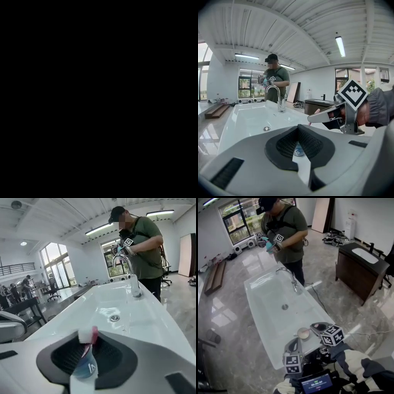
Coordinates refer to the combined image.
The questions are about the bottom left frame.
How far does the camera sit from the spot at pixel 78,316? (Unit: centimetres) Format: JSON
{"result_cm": 51}
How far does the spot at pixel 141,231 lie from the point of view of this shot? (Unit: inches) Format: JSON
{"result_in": 24}
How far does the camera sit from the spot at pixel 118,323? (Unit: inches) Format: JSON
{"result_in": 19}
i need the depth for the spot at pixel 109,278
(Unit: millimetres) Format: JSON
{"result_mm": 4563}
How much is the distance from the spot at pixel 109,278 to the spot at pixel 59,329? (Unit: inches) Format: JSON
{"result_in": 175}
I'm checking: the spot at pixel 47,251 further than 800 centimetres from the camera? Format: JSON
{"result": false}
